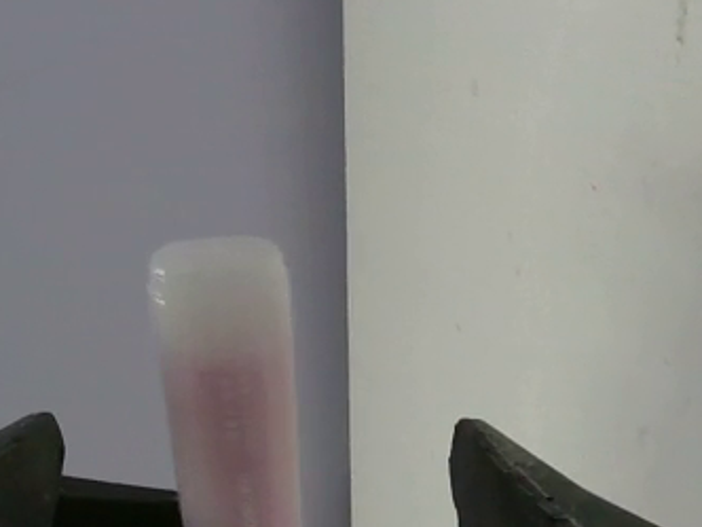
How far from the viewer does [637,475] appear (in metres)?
0.296

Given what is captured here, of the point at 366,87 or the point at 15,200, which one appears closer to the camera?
the point at 366,87

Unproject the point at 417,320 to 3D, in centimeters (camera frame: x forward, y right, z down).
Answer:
(45.3, 3.5, 3.1)

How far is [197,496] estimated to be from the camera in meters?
0.148

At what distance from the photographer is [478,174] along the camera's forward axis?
0.369 m

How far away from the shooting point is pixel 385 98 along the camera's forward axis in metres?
0.447

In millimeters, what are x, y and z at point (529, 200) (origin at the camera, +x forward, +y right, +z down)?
(337, 70, -24)

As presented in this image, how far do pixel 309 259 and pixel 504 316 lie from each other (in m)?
0.244

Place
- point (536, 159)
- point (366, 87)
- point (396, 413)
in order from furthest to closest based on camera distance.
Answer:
point (396, 413)
point (366, 87)
point (536, 159)

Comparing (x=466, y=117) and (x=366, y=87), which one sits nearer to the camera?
(x=466, y=117)

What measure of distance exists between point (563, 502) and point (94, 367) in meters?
0.502

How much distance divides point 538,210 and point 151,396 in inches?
13.78

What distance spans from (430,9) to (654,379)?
0.199 m

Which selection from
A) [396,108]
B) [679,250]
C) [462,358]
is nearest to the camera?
[679,250]

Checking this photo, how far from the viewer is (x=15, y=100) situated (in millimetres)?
491

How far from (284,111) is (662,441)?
1.135ft

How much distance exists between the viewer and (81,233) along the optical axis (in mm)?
528

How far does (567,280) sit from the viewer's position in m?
0.320

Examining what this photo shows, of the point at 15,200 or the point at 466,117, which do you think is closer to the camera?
the point at 466,117

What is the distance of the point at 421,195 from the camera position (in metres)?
0.425

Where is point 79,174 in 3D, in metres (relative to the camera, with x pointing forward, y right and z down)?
(0.517, -0.171, -0.056)

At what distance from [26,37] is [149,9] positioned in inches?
2.92

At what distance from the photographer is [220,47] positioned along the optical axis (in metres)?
0.525
